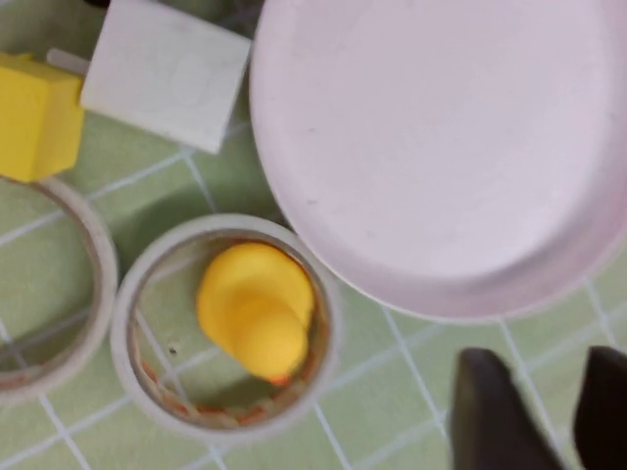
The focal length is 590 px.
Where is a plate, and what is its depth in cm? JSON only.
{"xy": [440, 146], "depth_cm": 28.8}
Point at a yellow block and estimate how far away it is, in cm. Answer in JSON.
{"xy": [34, 117], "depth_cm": 21.0}
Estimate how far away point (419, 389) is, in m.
0.304
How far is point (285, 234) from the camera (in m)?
0.264
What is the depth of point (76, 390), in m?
0.264
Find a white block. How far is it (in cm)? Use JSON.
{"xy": [168, 73], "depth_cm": 24.6}
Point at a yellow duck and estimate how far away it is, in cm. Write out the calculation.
Position in the image: (255, 308)
Edges: (224, 349), (298, 264)
Size in pixels = √((298 − 224)² + (349 − 264)²) = 113 px
Real size ≈ 5.0 cm
Depth = focal length × real size ÷ size in pixels = 590 × 5.0 ÷ 113 = 26.1 cm
